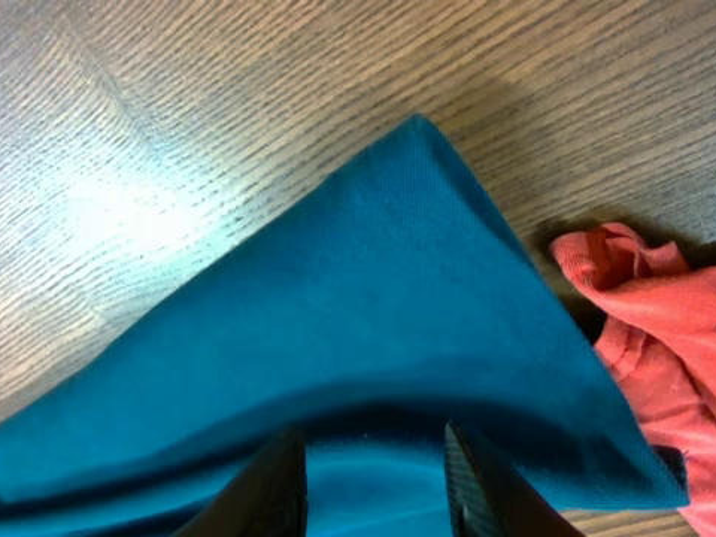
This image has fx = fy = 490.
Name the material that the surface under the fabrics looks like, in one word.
Wood

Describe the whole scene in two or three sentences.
A blue piece of fabric lies across a wood-grain surface, with one corner pointing toward the top of the view. A crumpled coral-red fabric sits at the right edge, and a bright patch of light reflects off the surface on the left. Two dark gripper fingers reach in from the bottom.

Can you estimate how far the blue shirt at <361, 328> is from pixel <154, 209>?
3.8 inches

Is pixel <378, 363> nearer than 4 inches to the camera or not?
no

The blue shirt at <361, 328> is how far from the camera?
6.4 inches

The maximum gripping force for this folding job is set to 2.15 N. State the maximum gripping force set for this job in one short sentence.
The maximum gripping force is set to 2.15 N.

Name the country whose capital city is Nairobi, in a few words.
Kenya, in East Africa

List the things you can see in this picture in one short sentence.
I can see a blue cloth, a crumpled red cloth, a wood-grain surface and two dark gripper fingers.

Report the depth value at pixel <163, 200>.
7.5 inches

